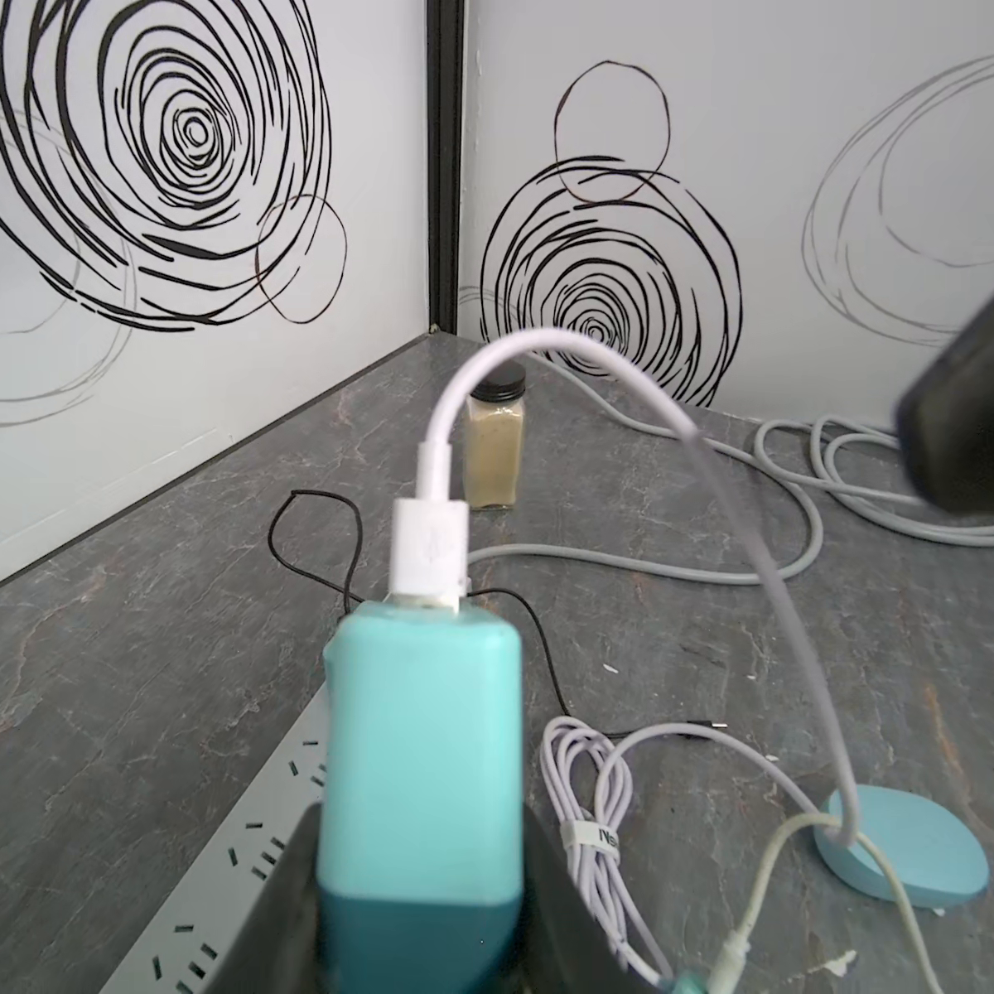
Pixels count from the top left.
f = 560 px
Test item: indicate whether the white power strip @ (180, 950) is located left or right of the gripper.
Left.
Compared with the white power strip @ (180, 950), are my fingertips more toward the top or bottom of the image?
Top.
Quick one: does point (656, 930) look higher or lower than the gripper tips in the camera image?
Lower.
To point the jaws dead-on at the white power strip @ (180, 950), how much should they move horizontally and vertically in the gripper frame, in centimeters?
9.2cm to the left, 15.5cm down.
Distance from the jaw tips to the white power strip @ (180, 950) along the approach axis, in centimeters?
Approx. 5.7cm.
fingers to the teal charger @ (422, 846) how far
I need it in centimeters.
Approx. 2.8cm.
